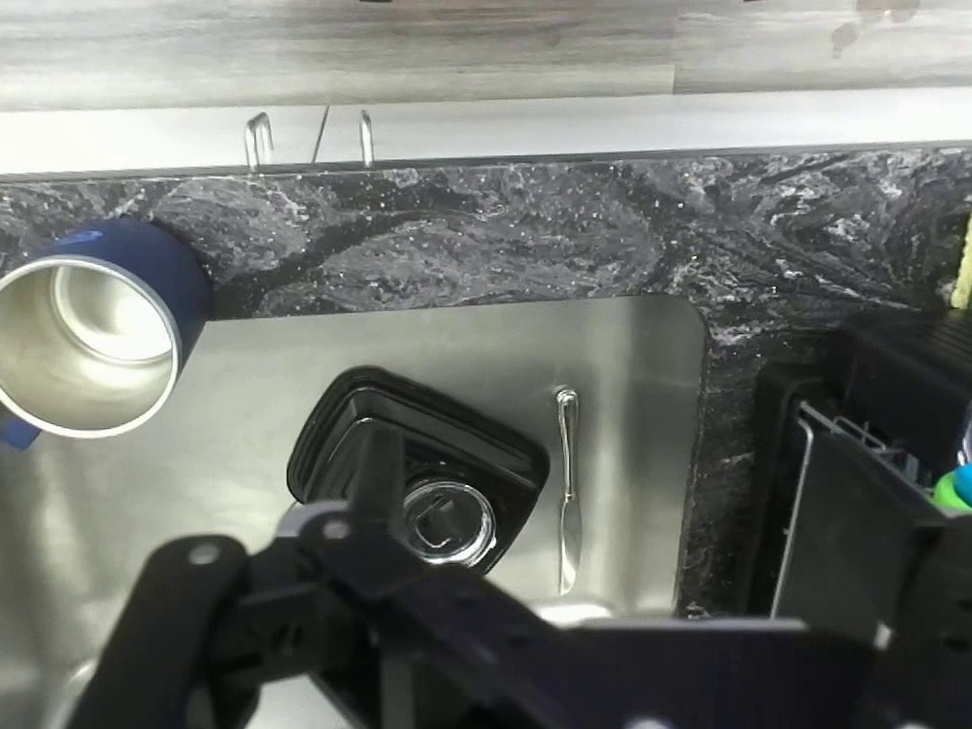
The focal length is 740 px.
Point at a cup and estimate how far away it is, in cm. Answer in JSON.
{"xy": [90, 320], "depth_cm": 42.0}
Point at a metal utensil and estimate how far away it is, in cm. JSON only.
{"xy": [567, 398], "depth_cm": 65.5}
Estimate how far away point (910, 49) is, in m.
1.215
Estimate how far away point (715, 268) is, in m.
0.476
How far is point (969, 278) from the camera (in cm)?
49.3
